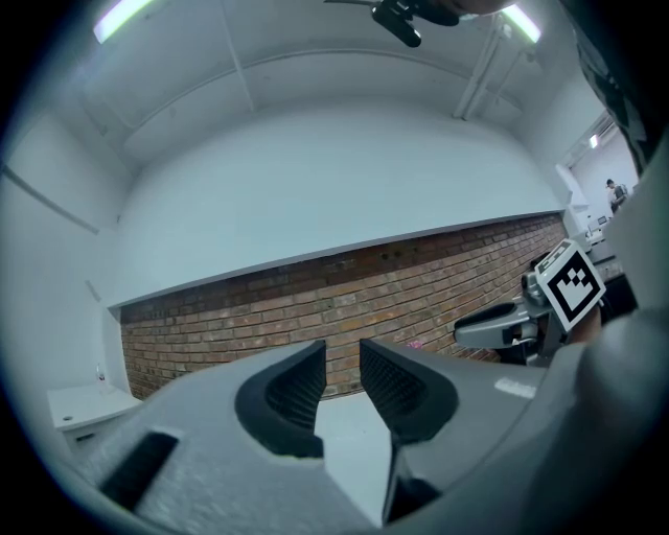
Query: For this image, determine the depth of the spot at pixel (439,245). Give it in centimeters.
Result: 83.8
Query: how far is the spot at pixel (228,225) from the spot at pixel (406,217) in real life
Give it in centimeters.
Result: 89.5
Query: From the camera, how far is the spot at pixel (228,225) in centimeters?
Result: 70.3
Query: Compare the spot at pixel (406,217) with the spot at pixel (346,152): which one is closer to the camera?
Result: spot at pixel (406,217)
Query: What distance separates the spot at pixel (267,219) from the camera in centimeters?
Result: 70.9
